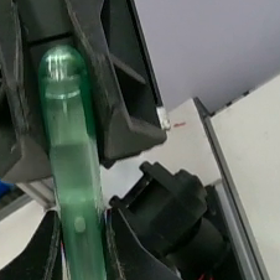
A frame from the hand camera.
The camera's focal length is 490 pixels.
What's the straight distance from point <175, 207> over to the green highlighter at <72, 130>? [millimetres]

Roughly 363 mm.

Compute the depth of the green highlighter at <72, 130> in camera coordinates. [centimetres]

Close to 12 cm.

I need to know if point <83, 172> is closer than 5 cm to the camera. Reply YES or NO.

NO

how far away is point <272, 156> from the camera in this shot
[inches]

Close to 24 in.

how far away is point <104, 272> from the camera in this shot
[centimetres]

Depth: 13 cm.

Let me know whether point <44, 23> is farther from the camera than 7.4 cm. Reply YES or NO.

YES

